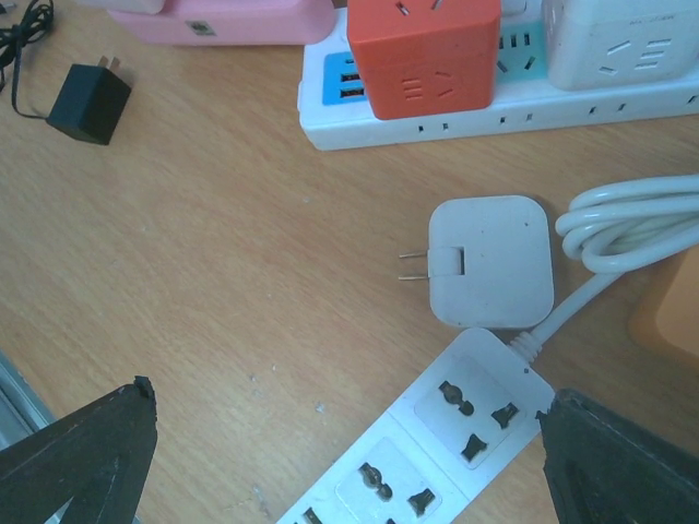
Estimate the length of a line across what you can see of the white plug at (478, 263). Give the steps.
Actual span ≈ 5.7 cm
Opposite edges: (428, 267), (551, 259)
Apparent span = √((551 - 428)² + (267 - 259)²) = 123 px
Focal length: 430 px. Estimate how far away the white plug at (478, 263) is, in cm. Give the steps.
Distance = focal length · actual span / apparent span = 430 · 5.7 / 123 = 19.9 cm
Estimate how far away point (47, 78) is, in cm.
34.7
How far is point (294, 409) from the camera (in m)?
0.23
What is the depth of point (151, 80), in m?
0.32
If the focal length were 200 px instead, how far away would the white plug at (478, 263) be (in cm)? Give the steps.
Distance = focal length · actual span / apparent span = 200 · 5.7 / 123 = 9.3 cm
